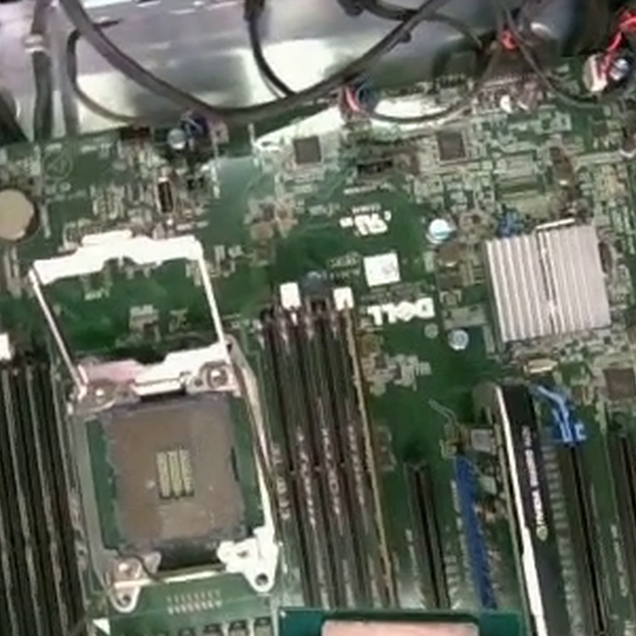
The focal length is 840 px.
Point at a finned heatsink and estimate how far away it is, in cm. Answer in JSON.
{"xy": [548, 284], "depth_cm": 32.9}
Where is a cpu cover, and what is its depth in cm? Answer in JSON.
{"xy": [127, 296], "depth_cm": 34.0}
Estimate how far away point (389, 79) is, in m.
0.35
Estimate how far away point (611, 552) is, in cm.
33.1
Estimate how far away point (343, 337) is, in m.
0.33
